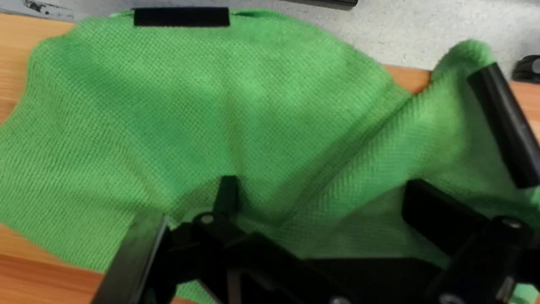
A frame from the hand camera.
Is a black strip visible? Yep
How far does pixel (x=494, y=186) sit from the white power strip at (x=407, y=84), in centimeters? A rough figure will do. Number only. No white power strip visible
